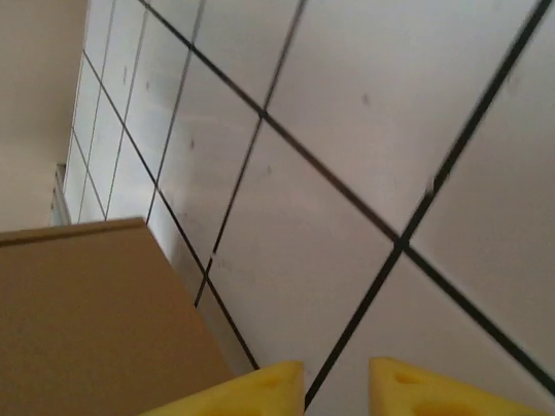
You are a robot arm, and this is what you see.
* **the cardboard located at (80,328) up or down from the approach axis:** down
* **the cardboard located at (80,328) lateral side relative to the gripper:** left
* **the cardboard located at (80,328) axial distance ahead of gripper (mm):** 80
